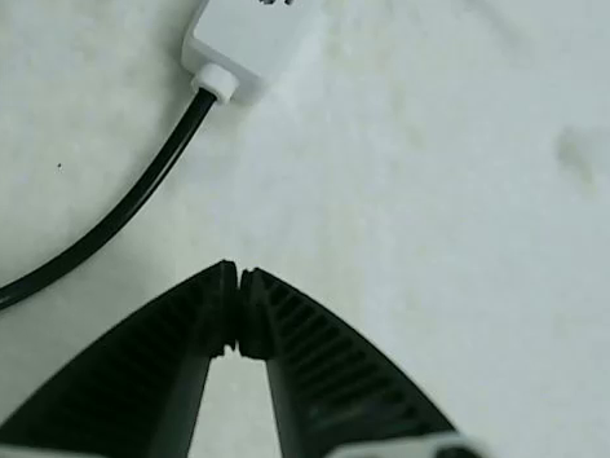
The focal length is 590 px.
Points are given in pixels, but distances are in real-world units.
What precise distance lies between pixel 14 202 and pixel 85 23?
0.183ft

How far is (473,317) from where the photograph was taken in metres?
0.183

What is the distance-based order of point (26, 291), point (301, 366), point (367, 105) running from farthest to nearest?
point (367, 105)
point (26, 291)
point (301, 366)

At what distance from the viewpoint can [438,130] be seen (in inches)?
7.64

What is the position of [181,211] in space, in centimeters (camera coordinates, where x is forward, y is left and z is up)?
(16.0, 3.4, 0.5)

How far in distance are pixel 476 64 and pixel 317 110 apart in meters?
0.063

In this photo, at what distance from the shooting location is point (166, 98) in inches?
6.51

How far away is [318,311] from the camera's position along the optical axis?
0.117 meters

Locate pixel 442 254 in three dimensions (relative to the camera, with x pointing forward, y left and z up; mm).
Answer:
(185, -42, -8)

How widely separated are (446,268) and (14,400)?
0.410 feet

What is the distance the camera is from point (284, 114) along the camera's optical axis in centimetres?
17.7

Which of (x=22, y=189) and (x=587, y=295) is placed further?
(x=587, y=295)

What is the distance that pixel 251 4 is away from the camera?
0.158 metres

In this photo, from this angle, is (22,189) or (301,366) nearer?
(301,366)

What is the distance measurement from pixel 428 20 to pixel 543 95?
4.8 cm

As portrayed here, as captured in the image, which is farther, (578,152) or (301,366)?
(578,152)

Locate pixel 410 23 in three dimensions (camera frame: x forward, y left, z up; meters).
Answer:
(0.200, -0.036, 0.069)

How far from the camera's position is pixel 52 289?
14.5cm

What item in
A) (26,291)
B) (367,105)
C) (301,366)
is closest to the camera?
(301,366)

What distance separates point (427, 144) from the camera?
0.191 meters

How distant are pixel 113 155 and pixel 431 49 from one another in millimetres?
112

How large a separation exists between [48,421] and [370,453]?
0.045 metres

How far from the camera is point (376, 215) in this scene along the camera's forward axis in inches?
7.09
